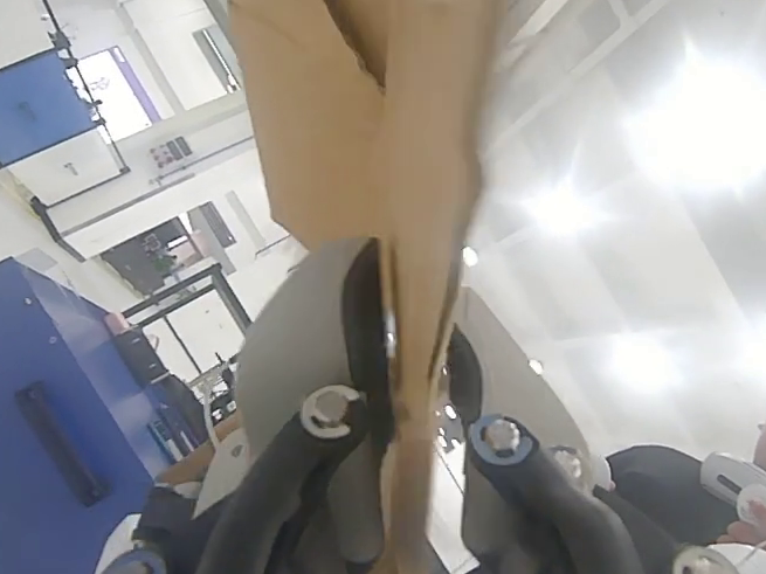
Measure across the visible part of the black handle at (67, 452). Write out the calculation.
Actual span ~ 13.8 cm
Endpoints: (24, 387), (99, 500)
Span in pixels = sqrt((99 - 24)**2 + (500 - 387)**2) = 136 px
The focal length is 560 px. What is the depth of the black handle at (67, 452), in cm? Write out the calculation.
Depth = focal length * actual span / span in pixels = 560 * 13.8 / 136 = 56.8 cm
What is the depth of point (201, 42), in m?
6.268
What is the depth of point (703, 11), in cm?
386.4
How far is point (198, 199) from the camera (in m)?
6.157
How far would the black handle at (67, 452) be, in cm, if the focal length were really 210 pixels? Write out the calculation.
Depth = focal length * actual span / span in pixels = 210 * 13.8 / 136 = 21.3 cm
